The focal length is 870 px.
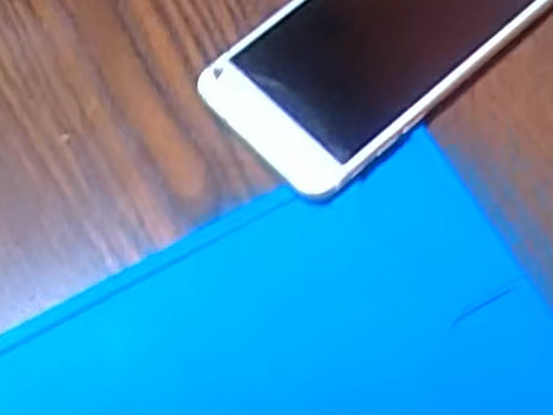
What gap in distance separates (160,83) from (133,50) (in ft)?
0.06

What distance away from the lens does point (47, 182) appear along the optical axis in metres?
0.31

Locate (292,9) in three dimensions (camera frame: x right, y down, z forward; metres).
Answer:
(0.006, -0.072, 0.322)

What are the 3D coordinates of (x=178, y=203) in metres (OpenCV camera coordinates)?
(-0.033, -0.001, 0.302)

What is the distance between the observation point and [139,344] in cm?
28.3

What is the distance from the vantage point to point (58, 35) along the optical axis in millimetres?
329

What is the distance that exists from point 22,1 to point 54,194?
0.08 metres

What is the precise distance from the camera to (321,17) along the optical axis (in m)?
0.34

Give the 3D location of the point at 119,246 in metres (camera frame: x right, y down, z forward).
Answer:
(-0.052, 0.013, 0.297)

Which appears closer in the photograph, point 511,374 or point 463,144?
point 511,374

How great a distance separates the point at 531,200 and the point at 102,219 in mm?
146

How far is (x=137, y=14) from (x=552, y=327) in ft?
0.61

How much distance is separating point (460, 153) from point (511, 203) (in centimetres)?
2.5

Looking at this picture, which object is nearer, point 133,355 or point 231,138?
point 133,355

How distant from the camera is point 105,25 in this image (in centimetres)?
32.9

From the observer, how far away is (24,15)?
33.5 cm

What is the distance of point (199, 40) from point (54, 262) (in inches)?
3.87

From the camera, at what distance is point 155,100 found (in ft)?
1.04

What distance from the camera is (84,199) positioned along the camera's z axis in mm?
306

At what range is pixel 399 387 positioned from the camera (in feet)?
0.90
